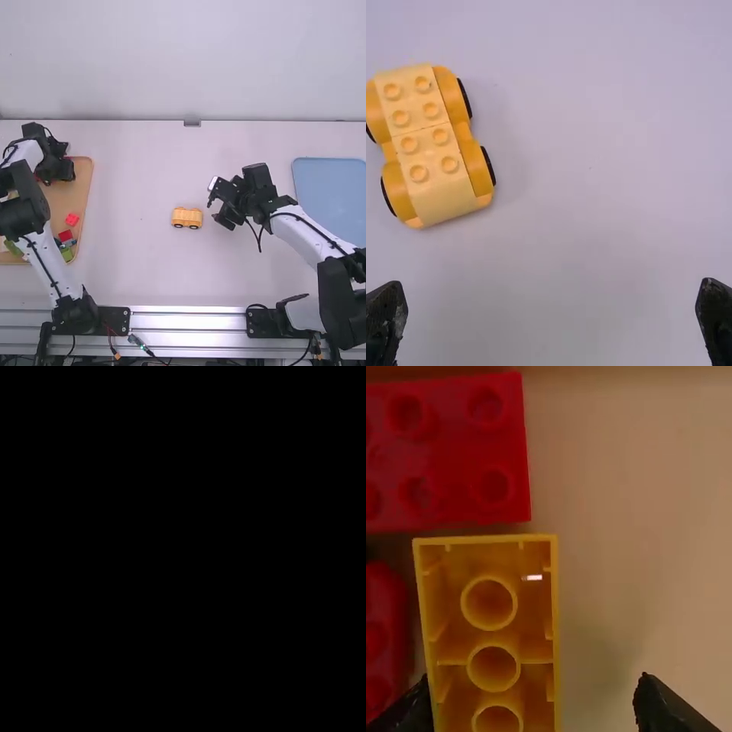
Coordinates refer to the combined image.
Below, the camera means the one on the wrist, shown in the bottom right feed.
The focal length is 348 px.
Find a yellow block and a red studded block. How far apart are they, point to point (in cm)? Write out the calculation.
Yellow block: pixel (495, 663), depth ≈ 8.7 cm
Red studded block: pixel (378, 455), depth ≈ 7.6 cm
Difference across the image ≈ 5.5 cm
Depth difference = 8.7 − 7.6 = 1.1 cm
Total distance = √(difference across the image² + depth difference²) = √(5.5² + 1.1²) = 5.6 cm
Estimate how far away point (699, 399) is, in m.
0.09
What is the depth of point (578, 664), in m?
0.11
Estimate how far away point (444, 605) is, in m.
0.09
